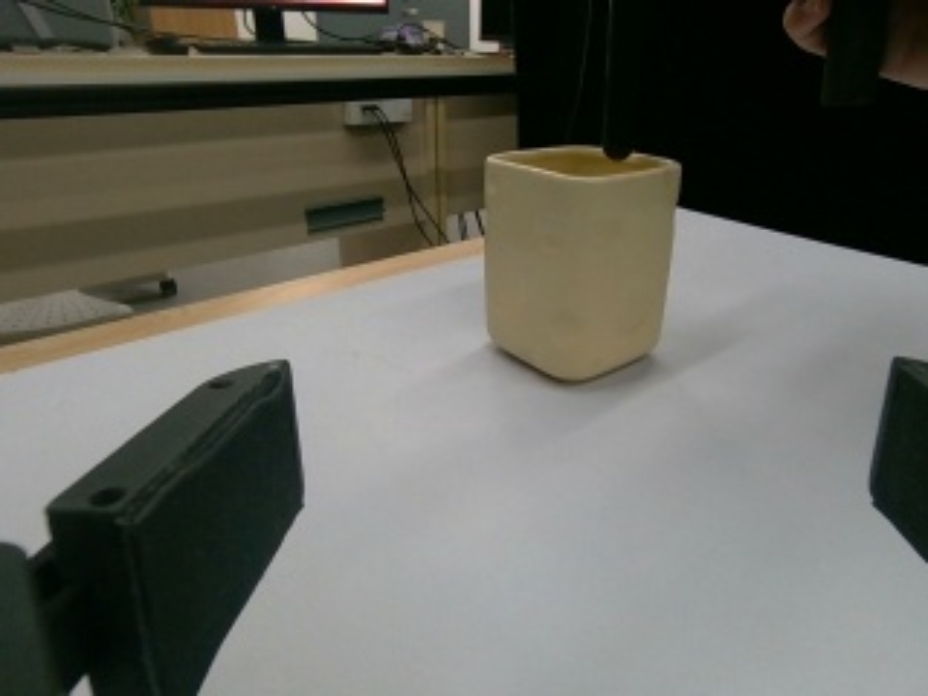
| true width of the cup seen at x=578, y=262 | 99mm |
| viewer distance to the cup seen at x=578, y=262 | 299mm |
